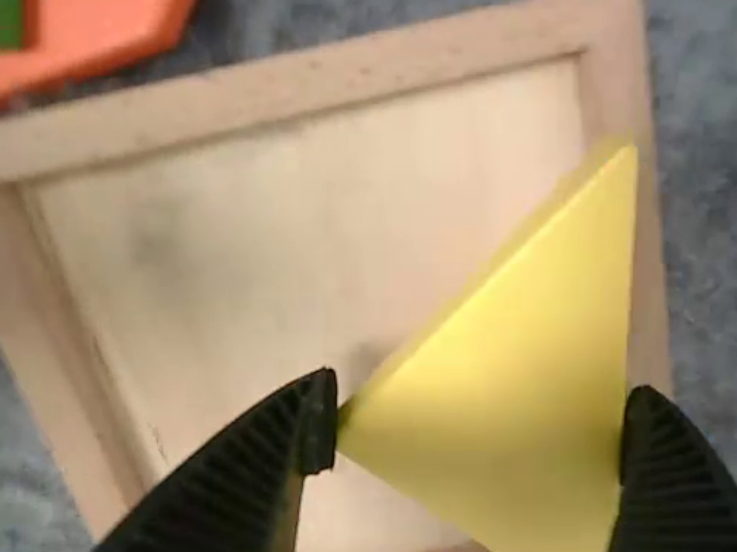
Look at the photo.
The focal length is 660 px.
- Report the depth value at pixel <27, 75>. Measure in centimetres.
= 12.0
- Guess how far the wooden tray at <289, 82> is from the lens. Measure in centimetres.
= 11.6
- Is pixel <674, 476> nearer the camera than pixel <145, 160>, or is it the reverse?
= pixel <674, 476>
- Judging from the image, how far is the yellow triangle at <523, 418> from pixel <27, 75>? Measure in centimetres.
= 10.6
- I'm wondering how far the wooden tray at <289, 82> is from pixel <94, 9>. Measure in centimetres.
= 3.6
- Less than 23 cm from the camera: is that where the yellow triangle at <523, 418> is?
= yes
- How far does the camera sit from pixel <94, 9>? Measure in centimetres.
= 11.9
